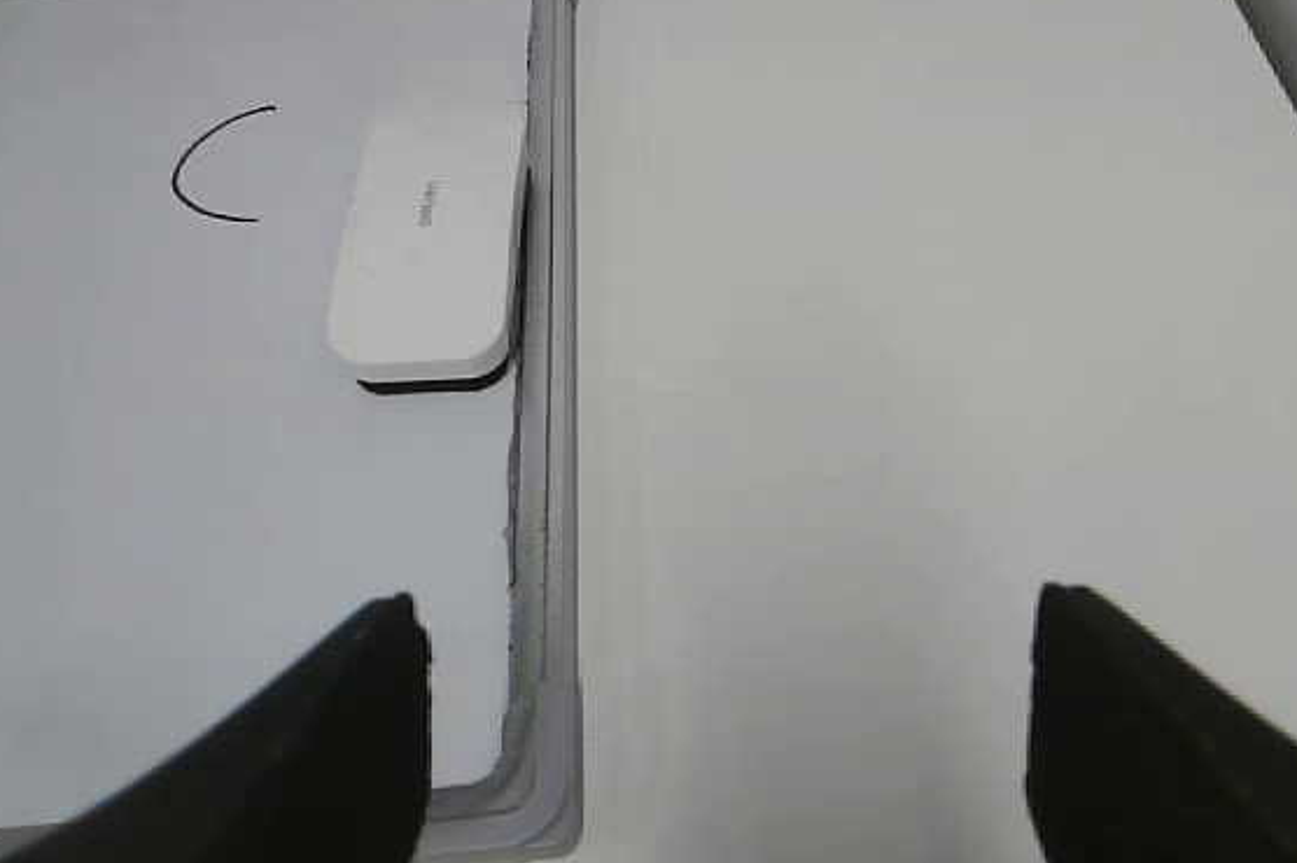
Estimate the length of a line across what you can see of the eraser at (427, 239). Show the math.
True size ≈ 6.3 cm
Edge pixels: (345, 234), (517, 246)
Size in pixels = √((517 − 345)² + (246 − 234)²) = 172 px
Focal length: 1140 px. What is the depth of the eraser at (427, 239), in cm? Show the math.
Depth = focal length × true size ÷ size in pixels = 1140 × 6.3 ÷ 172 = 41.8 cm
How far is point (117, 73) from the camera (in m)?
0.504
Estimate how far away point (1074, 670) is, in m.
0.106
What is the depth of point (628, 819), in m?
0.304
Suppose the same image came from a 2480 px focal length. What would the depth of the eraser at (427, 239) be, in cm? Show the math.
Depth = focal length × true size ÷ size in pixels = 2480 × 6.3 ÷ 172 = 90.8 cm
